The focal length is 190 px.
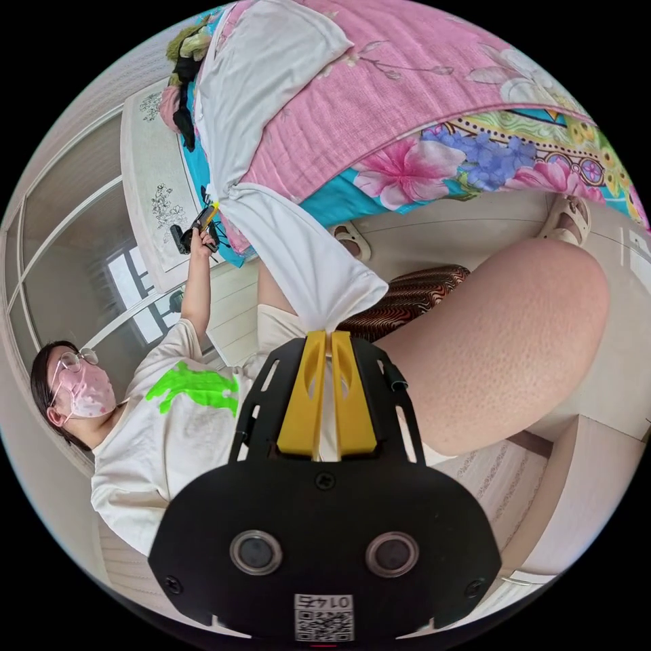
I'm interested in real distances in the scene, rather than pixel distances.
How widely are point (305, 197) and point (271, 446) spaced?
316 millimetres

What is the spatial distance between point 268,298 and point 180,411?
35.6 cm

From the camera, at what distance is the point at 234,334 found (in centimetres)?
132.1

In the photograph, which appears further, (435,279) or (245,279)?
(245,279)

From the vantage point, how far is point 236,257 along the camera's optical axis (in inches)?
36.34

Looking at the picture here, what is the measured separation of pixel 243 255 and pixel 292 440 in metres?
0.888

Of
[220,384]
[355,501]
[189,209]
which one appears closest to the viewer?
[355,501]

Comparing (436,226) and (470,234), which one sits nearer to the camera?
(470,234)

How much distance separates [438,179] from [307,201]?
0.679 ft

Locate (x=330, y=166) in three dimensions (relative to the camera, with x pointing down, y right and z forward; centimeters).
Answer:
(-19.5, 0.8, 17.5)

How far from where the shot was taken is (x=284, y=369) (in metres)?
0.089

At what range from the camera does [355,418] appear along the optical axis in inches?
2.67

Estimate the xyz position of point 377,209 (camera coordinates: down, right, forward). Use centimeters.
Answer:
(-17.9, 7.8, 23.9)

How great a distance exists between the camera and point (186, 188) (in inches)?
29.67

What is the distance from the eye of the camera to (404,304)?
440 millimetres

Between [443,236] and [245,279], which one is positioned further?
[245,279]

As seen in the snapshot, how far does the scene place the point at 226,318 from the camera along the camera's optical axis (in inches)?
49.78

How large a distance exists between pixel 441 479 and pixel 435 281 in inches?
22.82

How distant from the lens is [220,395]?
1.033ft

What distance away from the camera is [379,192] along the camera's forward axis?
0.659 feet

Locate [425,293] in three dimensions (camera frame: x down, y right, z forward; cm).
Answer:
(-10.0, 26.4, 44.9)

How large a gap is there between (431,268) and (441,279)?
0.175m

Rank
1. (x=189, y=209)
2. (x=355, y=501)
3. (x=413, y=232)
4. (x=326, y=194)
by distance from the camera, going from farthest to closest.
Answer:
(x=189, y=209)
(x=413, y=232)
(x=326, y=194)
(x=355, y=501)
